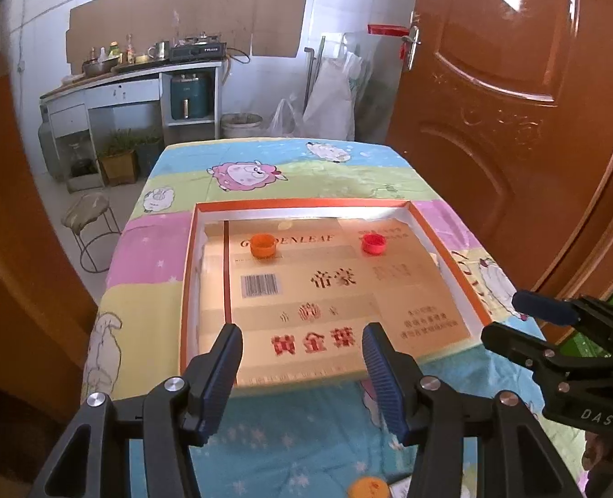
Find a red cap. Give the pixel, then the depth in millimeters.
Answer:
(373,243), 341 millimeters

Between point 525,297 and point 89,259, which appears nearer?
point 525,297

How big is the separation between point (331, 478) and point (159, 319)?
207 millimetres

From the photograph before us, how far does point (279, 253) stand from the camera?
0.319m

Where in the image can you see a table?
(288,158)

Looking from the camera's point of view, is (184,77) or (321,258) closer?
(321,258)

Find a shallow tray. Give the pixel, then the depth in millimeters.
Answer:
[192, 267], 271 millimeters

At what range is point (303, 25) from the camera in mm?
1529

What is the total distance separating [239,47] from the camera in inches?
60.49

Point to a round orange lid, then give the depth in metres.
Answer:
[369,492], 0.140 metres

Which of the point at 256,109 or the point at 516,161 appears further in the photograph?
the point at 256,109

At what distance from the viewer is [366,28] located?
1599mm

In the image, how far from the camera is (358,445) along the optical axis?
0.177 metres

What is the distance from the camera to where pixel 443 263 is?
322 mm

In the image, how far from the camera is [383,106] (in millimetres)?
1433

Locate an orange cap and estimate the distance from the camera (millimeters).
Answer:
[262,245], 313 millimeters

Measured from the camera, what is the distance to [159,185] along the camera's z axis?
41.1 centimetres

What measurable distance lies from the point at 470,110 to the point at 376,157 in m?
0.369

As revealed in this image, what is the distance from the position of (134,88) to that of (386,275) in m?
1.636

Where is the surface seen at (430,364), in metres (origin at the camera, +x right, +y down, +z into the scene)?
(0.121, 0.111, 0.235)

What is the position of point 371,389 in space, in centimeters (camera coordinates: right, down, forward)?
(5.7, 12.0, 21.5)

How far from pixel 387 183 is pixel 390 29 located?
135.4 cm
